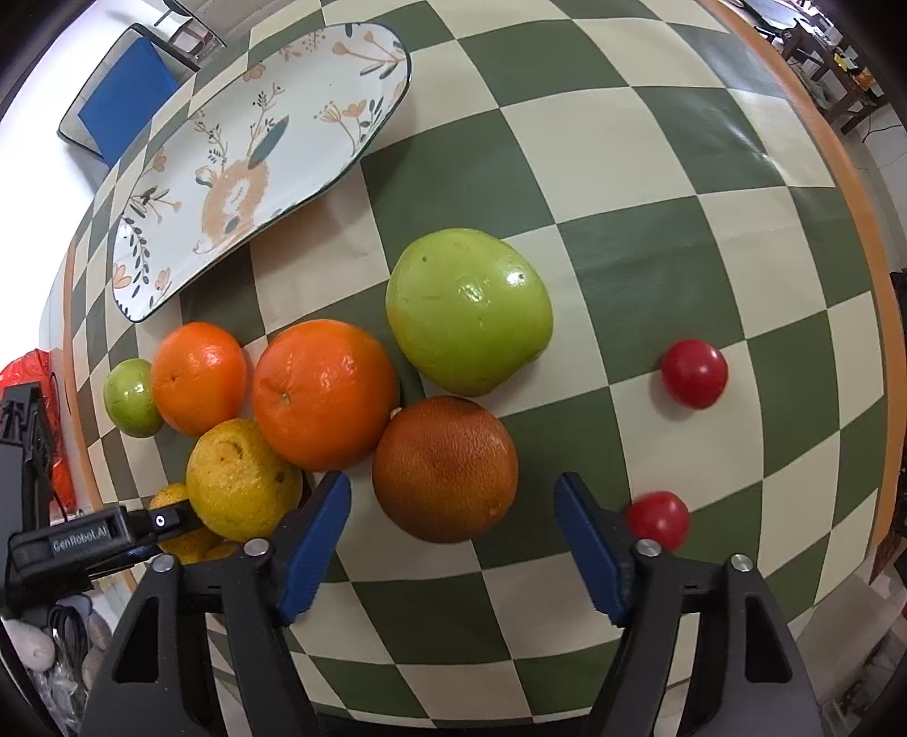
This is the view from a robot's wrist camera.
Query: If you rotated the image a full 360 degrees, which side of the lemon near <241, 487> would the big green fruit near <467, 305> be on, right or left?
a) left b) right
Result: b)
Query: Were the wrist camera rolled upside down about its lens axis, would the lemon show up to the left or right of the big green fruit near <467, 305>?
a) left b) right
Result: b)
